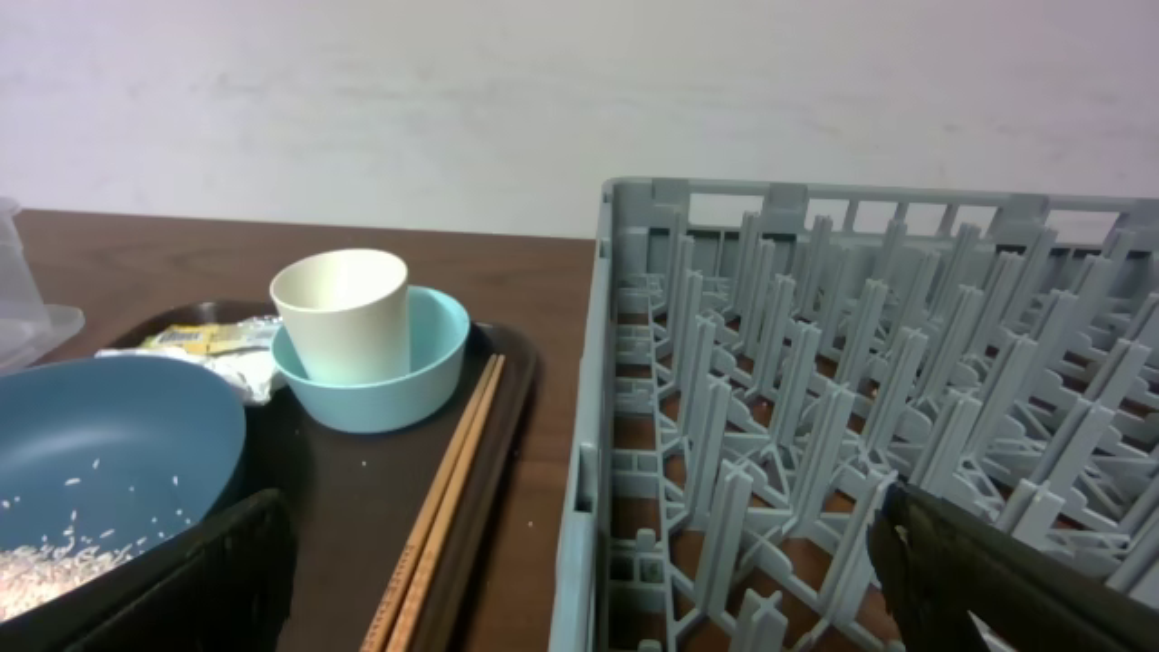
Q1. Of the two sideways gaps around the white cup seen at (339, 290), is the gap to the left border the smaller one?
A) no
B) yes
A1. B

Q2. If the right half of the photo were blacked out, could you still see the white cup seen at (339, 290)?
A) no
B) yes
A2. B

Q3. Scanning the photo bottom row first and moving up, which gets encountered earlier, the small light-blue cup seen at (368, 408) or the white cup seen at (339, 290)?
A) the white cup
B) the small light-blue cup
A3. B

